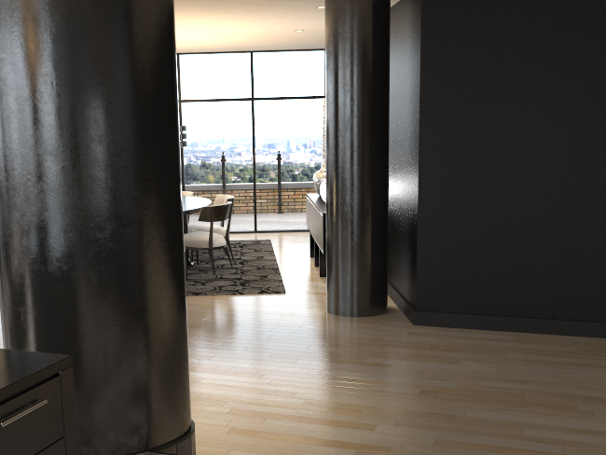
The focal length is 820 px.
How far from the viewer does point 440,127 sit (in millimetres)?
6750

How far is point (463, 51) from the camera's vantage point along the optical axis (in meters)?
6.63

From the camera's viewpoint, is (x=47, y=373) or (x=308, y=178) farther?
(x=308, y=178)

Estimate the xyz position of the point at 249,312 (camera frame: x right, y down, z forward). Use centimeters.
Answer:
(-49, 78, 751)

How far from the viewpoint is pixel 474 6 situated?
6561mm

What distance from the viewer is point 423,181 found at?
22.5 ft

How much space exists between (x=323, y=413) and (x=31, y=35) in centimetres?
273

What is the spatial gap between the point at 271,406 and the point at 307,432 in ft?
1.53

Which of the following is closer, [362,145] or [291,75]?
[362,145]

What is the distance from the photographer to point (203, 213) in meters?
9.18

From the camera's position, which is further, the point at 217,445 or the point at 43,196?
the point at 217,445

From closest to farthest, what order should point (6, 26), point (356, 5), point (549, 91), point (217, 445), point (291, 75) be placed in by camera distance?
point (6, 26) < point (217, 445) < point (549, 91) < point (356, 5) < point (291, 75)

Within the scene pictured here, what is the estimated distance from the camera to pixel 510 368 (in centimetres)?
578

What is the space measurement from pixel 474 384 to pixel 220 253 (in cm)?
588

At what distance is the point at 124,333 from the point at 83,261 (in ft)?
1.25

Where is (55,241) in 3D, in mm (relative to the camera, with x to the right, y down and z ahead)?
(-1072, 57, 3505)

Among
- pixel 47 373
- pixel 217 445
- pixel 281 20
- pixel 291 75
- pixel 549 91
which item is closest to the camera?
pixel 47 373

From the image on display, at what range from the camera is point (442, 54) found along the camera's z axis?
668 centimetres

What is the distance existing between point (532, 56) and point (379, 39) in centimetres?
127

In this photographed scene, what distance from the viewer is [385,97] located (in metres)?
7.18

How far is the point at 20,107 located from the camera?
3.43 metres

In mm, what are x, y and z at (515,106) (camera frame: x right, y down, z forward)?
(1620, -918, 6557)

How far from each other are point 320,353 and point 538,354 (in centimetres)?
159
